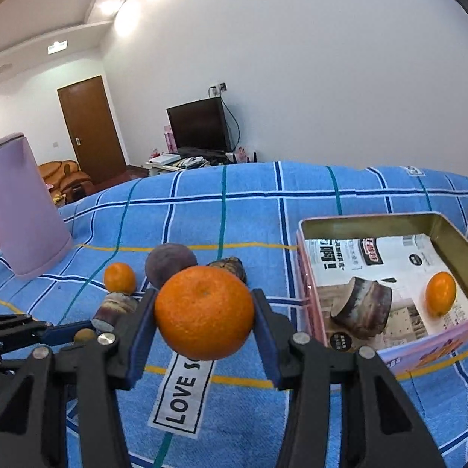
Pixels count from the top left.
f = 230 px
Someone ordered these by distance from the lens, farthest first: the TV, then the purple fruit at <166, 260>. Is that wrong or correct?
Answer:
correct
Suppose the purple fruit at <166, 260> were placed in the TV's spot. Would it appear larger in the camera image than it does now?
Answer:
no
